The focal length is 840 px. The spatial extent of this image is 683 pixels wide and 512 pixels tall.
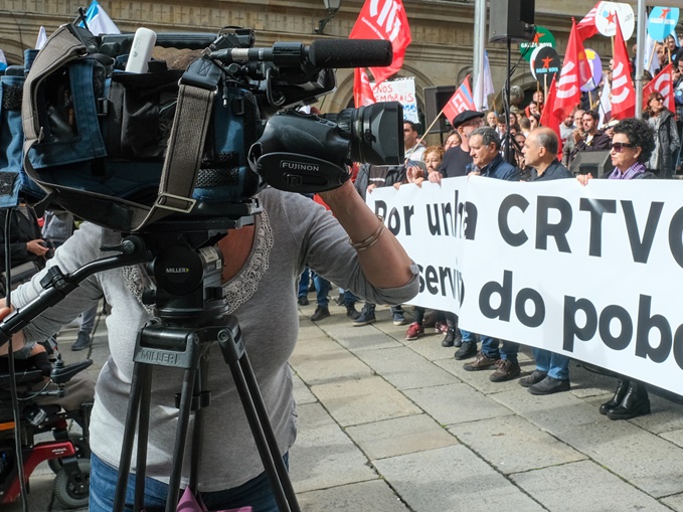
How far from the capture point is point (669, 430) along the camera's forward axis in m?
4.58

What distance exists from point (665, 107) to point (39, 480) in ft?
28.2

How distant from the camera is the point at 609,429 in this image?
15.3ft

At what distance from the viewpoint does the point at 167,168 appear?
132 centimetres

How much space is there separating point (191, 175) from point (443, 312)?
254 inches

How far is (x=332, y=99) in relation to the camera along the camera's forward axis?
1872 cm

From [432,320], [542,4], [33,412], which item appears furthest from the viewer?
[542,4]

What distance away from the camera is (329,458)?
4.54 m

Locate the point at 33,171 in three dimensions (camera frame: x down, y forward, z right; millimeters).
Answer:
(-135, 1378, -476)

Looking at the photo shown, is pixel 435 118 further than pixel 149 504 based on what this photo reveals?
Yes

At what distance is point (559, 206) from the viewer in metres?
5.05

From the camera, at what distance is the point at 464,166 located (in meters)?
7.72

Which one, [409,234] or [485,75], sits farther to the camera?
[485,75]

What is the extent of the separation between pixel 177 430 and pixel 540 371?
14.6ft

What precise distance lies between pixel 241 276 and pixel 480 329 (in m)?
4.16

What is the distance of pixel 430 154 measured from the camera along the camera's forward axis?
8.64 metres

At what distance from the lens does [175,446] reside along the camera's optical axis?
1491 mm

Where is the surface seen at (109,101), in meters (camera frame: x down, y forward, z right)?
(-0.25, 1.42, -0.37)

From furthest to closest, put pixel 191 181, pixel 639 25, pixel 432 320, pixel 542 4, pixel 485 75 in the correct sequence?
pixel 542 4 > pixel 485 75 > pixel 432 320 > pixel 639 25 > pixel 191 181

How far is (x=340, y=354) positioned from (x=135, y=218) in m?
5.79

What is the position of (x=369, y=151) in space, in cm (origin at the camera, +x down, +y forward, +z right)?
(-17, 133, 5)

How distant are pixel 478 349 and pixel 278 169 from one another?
5.76m
